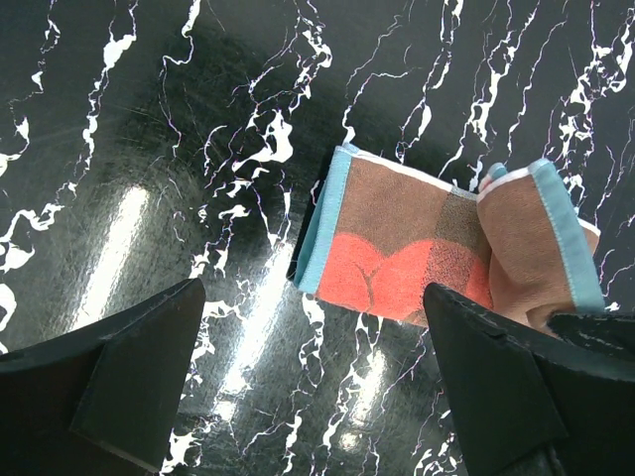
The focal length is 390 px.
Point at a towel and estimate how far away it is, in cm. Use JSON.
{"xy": [391, 232], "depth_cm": 31.7}
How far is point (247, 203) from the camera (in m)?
0.30
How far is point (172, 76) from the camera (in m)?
0.27
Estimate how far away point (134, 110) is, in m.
0.27
